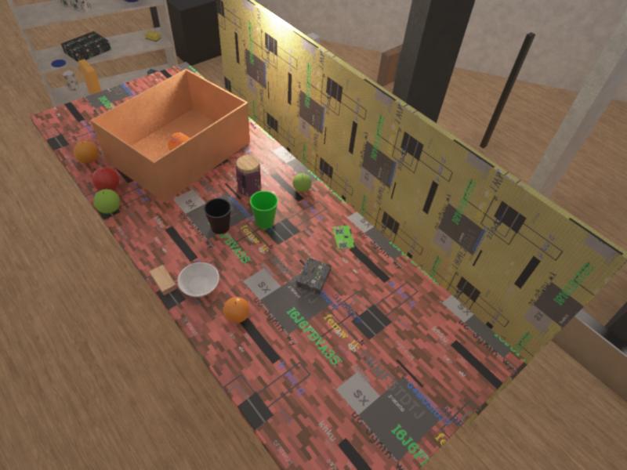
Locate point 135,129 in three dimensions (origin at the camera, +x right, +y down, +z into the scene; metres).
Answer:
(-0.620, -0.368, 1.647)

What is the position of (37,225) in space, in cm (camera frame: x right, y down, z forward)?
(-148.1, -4.8, 252.9)

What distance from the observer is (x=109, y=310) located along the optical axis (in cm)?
223.4

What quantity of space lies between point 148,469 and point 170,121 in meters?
1.333

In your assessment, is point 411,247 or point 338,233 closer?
point 338,233

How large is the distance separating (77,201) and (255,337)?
1902 millimetres

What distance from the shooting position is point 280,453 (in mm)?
1055

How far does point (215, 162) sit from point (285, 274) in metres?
0.511

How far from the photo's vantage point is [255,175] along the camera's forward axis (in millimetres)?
1485

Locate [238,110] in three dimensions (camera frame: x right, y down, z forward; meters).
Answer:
(-0.250, -0.414, 1.573)

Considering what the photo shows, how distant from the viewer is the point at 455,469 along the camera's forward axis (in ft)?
6.150

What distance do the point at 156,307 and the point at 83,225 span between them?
69.7cm

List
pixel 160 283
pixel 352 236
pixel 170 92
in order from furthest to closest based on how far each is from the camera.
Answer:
pixel 170 92
pixel 352 236
pixel 160 283

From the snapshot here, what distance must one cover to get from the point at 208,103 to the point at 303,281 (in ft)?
2.691

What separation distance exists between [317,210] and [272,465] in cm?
104.9

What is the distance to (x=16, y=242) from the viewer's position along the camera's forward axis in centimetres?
245.3

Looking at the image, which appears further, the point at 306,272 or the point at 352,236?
the point at 352,236

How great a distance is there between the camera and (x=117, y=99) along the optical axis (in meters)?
1.839

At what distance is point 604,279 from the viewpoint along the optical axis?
1.150m

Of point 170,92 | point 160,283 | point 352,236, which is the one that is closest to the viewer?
point 160,283

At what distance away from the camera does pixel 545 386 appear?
6.940ft

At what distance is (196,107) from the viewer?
5.905 ft

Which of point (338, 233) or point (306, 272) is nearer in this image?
point (306, 272)
